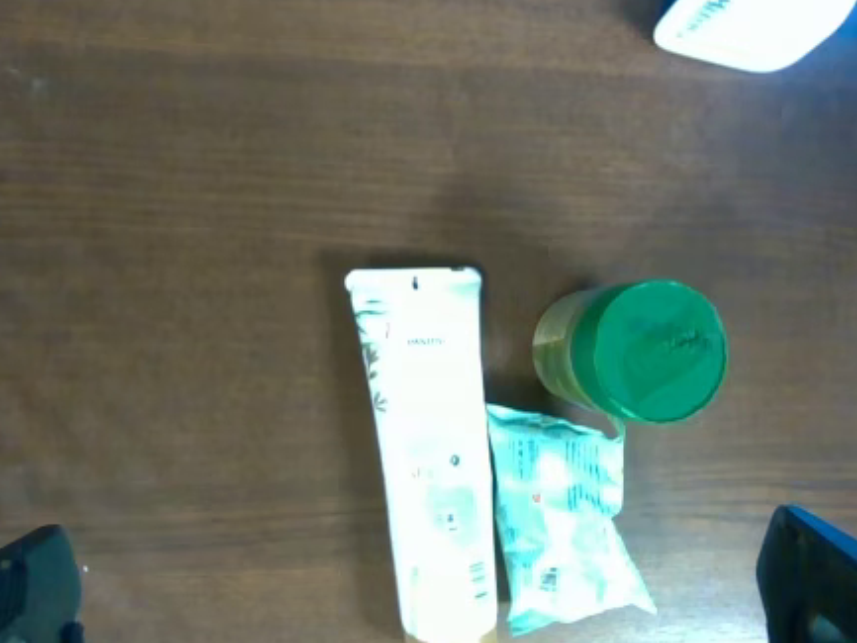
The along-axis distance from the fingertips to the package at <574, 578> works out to 17.6 cm.
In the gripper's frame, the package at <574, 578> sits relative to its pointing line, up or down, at 19.5 cm down.
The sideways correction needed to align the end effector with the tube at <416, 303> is 0.7 cm to the right.
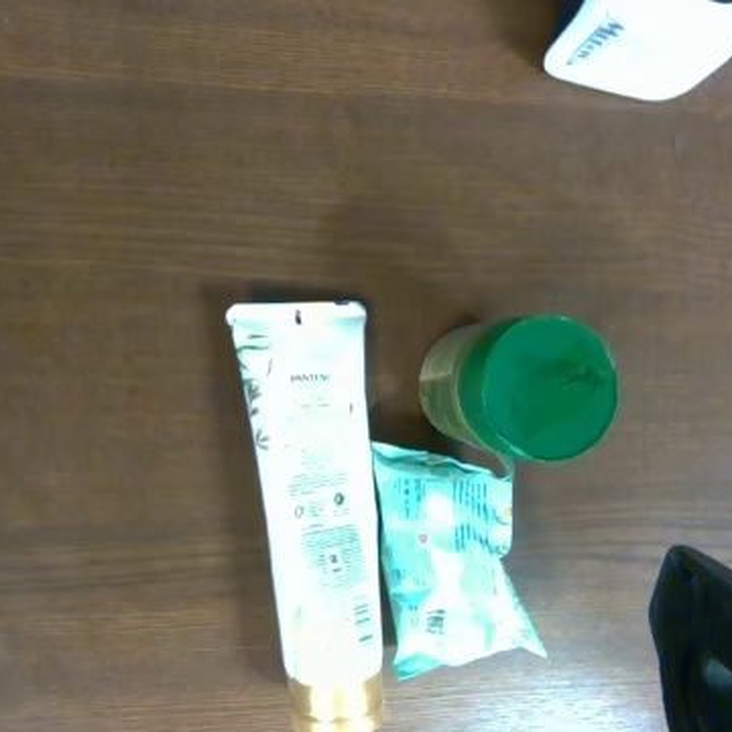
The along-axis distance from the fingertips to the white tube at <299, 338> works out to 24.1 cm.
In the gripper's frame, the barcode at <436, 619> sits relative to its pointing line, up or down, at 19.7 cm down.
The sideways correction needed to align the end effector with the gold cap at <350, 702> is 3.1 cm to the right.
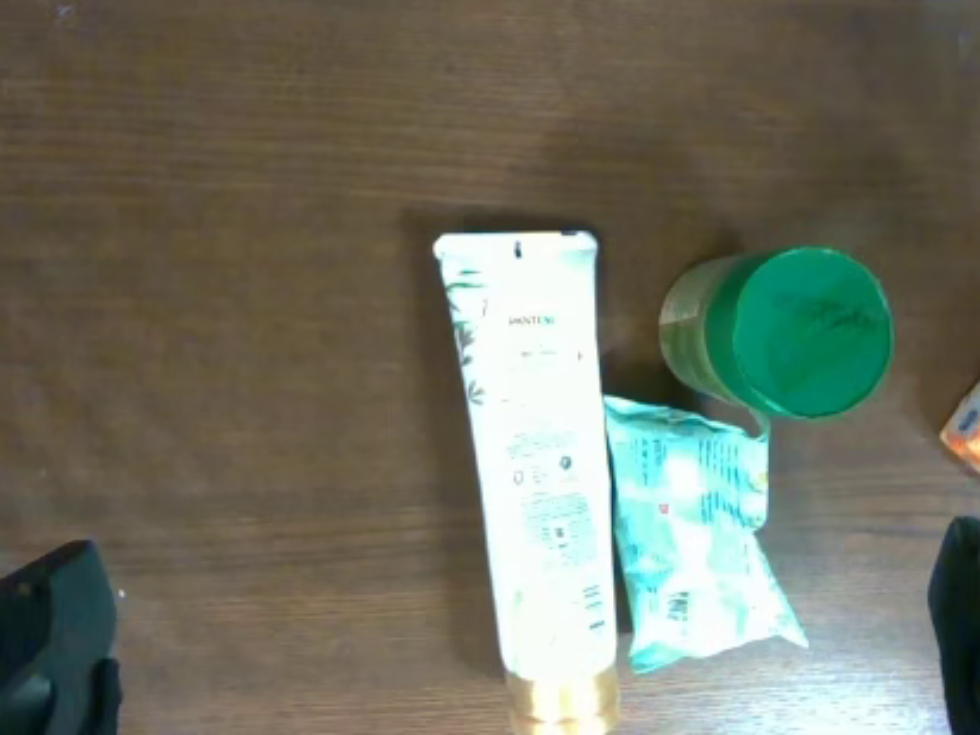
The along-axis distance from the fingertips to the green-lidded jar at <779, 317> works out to 18.7 cm.
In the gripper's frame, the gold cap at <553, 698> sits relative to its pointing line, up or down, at 21.0 cm down.
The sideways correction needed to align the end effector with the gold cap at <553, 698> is 2.1 cm to the right.
